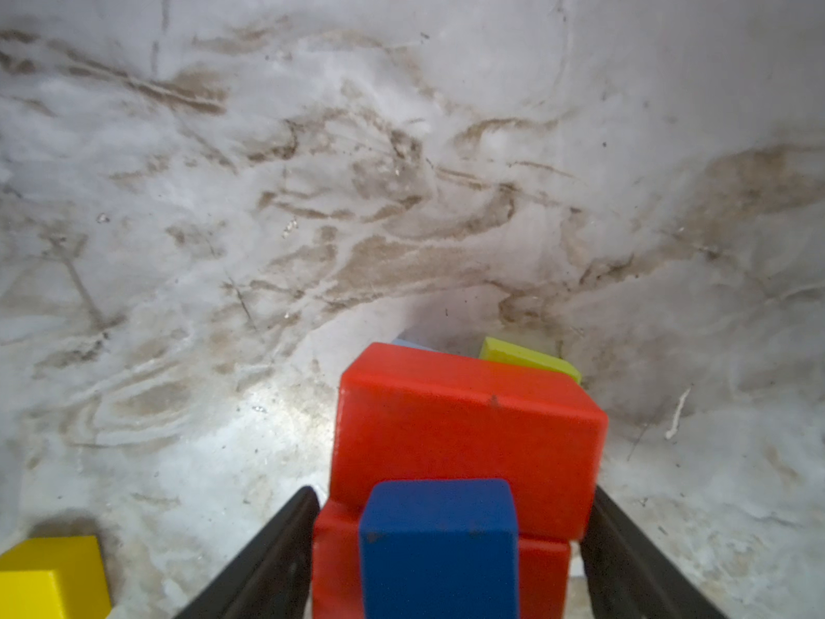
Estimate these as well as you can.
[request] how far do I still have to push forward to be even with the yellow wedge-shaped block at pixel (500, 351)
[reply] I'd say 1.2 inches.
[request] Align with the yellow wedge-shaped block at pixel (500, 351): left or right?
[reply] I'm going with right.
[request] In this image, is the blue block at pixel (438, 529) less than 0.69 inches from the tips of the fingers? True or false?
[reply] False.
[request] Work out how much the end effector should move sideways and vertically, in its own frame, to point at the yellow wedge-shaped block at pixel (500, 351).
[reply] Move 0.7 inches right and 1.0 inches up.
